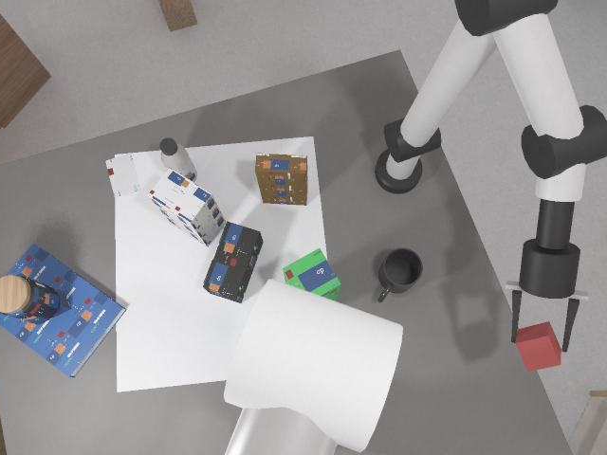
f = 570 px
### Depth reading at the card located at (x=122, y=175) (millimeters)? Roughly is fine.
Its depth is about 1173 millimetres.

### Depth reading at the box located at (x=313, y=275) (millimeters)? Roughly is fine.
Its depth is about 897 millimetres.

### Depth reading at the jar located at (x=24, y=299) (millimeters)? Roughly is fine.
Its depth is about 914 millimetres.

